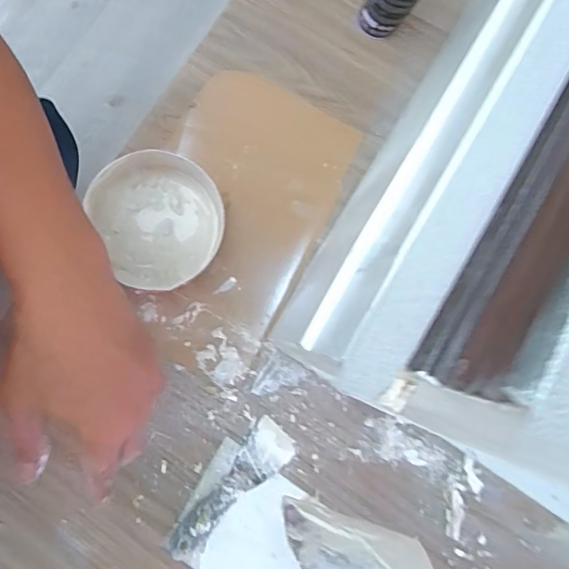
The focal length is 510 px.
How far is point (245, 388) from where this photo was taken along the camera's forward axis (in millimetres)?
693

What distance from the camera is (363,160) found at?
2.458ft

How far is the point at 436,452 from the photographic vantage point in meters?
0.734

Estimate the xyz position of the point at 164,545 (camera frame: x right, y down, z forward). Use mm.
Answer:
(-154, 311, 655)

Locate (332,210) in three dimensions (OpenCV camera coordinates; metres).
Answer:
(0.061, -0.107, 0.725)

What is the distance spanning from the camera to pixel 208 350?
2.231 feet

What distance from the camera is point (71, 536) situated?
0.627 meters

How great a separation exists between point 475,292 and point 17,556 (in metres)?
0.615

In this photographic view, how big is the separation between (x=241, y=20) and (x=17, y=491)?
0.710m

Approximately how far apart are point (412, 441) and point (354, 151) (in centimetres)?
39.1

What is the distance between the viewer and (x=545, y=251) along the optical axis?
0.933 ft

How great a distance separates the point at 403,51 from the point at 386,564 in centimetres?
65.6

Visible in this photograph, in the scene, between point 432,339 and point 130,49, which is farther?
point 130,49

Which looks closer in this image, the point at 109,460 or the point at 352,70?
the point at 109,460

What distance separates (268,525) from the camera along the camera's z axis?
2.276 feet

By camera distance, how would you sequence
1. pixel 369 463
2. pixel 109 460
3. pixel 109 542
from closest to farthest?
pixel 109 460 → pixel 109 542 → pixel 369 463

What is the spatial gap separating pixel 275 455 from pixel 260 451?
1.9 centimetres

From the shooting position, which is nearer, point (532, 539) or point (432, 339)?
point (432, 339)

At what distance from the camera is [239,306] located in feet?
2.268

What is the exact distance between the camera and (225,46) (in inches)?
27.91

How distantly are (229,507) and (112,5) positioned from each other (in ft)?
2.373

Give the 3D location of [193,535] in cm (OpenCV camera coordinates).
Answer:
(-11.6, 29.1, 64.4)

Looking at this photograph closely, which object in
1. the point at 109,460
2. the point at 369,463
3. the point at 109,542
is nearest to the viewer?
the point at 109,460
